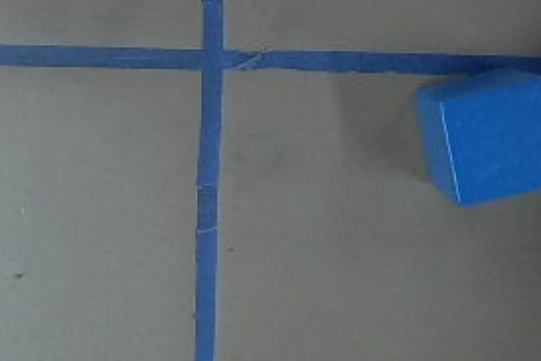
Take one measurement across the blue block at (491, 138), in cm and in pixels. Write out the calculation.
True span: about 5.5 cm
Edges: (479, 76), (503, 196)
Apparent span = sqrt((503 - 479)^2 + (196 - 76)^2) = 122 px
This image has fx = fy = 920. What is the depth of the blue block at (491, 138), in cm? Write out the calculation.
Depth = focal length * true span / apparent span = 920 * 5.5 / 122 = 41.5 cm
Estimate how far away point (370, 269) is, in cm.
46.2
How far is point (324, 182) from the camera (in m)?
0.452
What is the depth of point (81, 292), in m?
0.460
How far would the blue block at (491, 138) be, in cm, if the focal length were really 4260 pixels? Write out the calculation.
Depth = focal length * true span / apparent span = 4260 * 5.5 / 122 = 192.0 cm
